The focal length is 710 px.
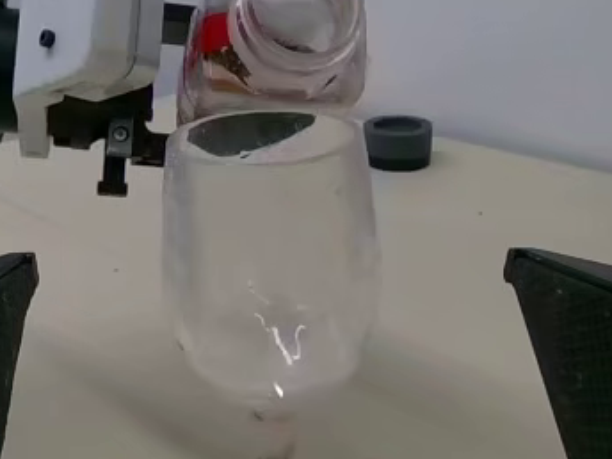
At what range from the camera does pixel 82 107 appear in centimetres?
24.5

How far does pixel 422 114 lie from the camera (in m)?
0.719

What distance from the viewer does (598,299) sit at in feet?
0.286

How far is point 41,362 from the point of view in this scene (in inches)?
14.56

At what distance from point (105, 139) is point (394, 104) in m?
0.512

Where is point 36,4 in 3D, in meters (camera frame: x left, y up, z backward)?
(0.081, 0.068, -0.199)

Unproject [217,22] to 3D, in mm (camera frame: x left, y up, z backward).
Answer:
(27, 64, -211)

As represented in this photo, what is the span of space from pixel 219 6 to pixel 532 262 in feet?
0.470

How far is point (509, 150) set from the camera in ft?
2.244

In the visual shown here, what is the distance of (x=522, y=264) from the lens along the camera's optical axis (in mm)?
106

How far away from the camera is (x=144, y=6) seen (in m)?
0.199

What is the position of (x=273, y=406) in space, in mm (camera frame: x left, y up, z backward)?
(11, -55, -218)

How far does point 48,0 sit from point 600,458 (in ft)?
0.594

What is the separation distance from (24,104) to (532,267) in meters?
0.166

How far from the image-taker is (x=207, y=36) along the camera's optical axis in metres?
0.213

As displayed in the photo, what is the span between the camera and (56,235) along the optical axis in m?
0.516
